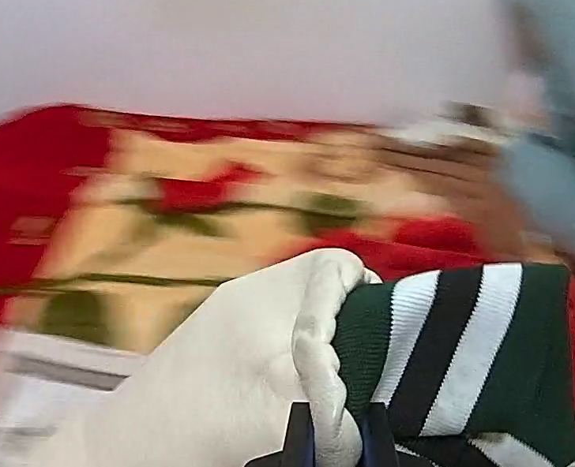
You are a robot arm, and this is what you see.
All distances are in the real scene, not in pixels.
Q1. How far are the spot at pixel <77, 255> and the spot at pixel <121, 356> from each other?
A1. roughly 0.207 m

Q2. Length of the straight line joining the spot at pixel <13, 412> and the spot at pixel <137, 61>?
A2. roughly 0.733 m

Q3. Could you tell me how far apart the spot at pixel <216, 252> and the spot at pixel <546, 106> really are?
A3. roughly 0.627 m

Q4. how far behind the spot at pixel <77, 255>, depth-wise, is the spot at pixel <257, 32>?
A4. roughly 0.237 m

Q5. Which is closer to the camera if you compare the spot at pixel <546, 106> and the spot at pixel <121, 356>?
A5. the spot at pixel <121, 356>

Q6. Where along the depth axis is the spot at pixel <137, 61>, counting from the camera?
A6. roughly 0.938 m

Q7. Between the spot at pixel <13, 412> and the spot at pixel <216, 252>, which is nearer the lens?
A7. the spot at pixel <13, 412>

